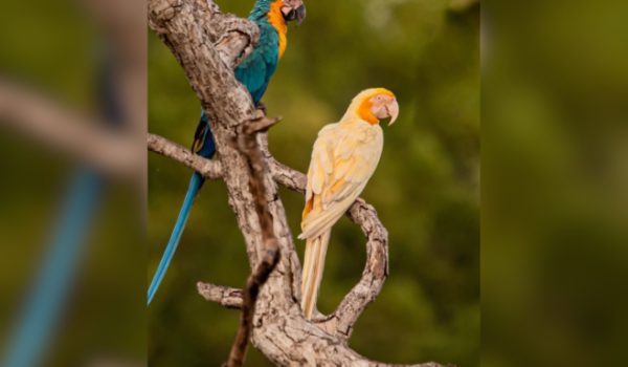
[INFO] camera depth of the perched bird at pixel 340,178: 228.2 cm.
